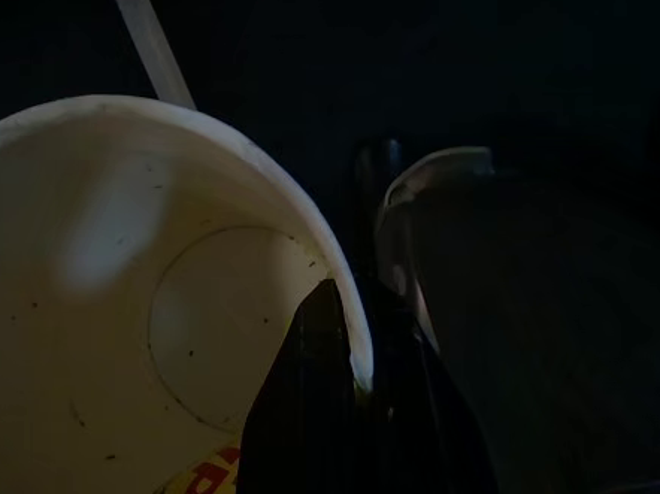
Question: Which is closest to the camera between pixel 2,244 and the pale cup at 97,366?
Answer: Pixel 2,244 is nearer the lens.

